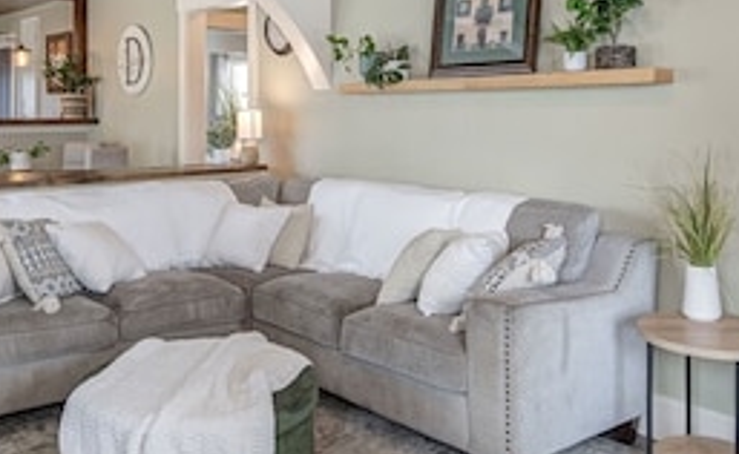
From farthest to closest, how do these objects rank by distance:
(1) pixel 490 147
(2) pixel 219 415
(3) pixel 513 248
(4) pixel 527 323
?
1. (1) pixel 490 147
2. (3) pixel 513 248
3. (4) pixel 527 323
4. (2) pixel 219 415

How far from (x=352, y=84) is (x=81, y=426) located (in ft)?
8.88

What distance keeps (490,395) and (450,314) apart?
43 centimetres

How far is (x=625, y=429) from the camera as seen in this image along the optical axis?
3.41m

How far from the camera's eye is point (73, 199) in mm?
3773

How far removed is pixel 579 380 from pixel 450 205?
41.6 inches

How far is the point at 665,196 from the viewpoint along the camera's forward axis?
3.37 meters

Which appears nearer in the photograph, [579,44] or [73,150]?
[579,44]

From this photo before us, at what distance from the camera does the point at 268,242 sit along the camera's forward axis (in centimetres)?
409

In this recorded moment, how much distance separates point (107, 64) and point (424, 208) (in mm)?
4312

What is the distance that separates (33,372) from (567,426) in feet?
6.63

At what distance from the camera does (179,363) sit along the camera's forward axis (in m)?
2.66

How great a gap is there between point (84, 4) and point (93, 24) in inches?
9.7

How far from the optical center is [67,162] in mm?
6865

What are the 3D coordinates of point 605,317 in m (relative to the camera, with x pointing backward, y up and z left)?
(-3.11, -0.32, -0.84)

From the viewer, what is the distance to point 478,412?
2.86 m

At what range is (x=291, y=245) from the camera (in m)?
4.16

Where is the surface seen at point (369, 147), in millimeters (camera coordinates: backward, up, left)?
(-4600, 462, 20)

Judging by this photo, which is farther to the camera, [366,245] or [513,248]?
[366,245]

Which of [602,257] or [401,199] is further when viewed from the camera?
[401,199]

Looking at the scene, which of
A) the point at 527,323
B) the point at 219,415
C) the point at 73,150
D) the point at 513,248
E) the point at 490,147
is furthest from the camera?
the point at 73,150

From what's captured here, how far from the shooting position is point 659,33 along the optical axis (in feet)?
10.9

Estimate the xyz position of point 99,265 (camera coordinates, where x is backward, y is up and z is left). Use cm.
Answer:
(-345, -17, 120)
